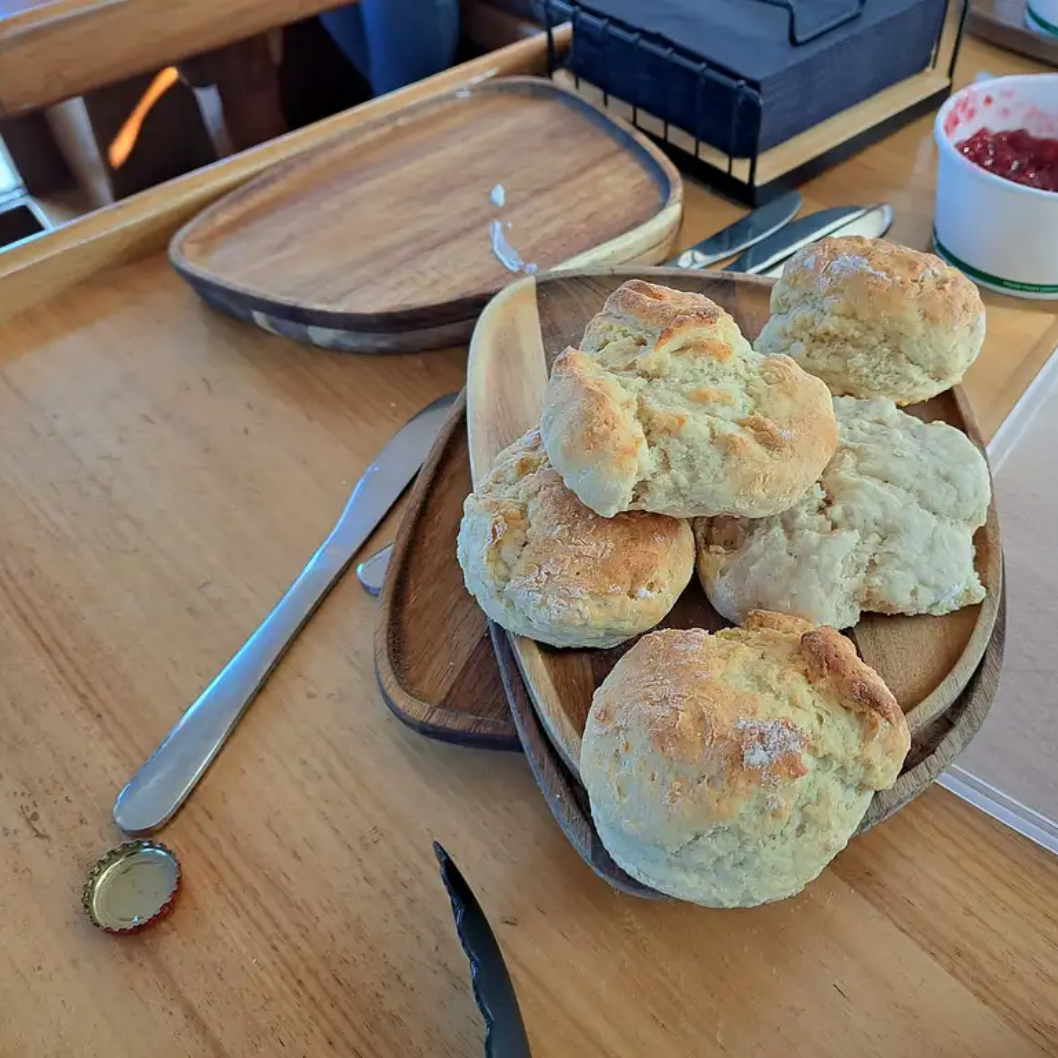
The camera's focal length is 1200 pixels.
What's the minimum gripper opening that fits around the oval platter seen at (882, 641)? 0.191 metres.
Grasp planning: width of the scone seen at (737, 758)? 0.091 metres.
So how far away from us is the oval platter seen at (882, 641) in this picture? 0.400 metres.
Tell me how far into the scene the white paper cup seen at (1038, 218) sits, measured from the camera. 0.532 metres.
